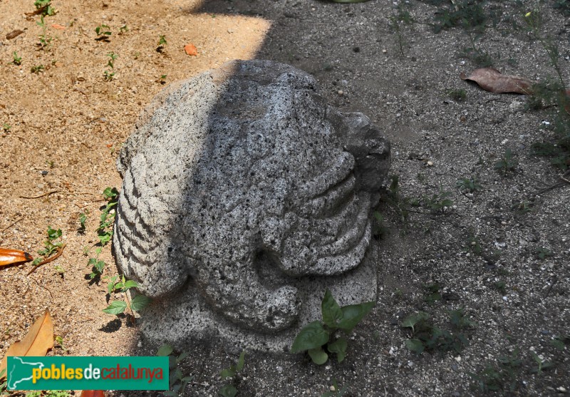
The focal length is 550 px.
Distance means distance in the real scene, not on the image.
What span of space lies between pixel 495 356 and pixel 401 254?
67cm

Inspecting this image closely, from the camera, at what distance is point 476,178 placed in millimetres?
3100

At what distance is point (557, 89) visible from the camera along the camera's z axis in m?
3.36

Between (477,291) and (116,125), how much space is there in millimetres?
2349

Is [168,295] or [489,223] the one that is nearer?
[168,295]

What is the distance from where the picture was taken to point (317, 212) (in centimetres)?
231

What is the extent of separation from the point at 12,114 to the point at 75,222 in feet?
3.30

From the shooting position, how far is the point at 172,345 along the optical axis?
233 cm

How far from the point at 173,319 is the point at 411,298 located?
1.08m

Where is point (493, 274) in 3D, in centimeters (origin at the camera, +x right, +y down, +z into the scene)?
(98, 36, 258)

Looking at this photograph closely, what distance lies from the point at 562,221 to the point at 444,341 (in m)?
0.99

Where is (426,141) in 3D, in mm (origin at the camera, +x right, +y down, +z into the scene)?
(880, -355, 3414)

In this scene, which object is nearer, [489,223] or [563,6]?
[489,223]

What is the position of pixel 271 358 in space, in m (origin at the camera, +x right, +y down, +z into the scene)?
(-0.05, 0.66, 2.29)

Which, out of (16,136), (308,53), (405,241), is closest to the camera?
(405,241)

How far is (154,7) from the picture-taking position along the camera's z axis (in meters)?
4.45

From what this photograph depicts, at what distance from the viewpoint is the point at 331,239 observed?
7.73ft

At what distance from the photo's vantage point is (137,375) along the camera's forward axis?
2240 millimetres

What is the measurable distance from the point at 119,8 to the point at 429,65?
2445mm

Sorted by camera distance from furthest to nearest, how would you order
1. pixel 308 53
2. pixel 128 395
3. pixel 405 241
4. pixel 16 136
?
pixel 308 53 > pixel 16 136 > pixel 405 241 > pixel 128 395

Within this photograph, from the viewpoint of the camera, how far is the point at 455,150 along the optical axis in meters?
3.31

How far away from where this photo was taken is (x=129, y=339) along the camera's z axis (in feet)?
7.89

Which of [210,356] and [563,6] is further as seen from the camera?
[563,6]
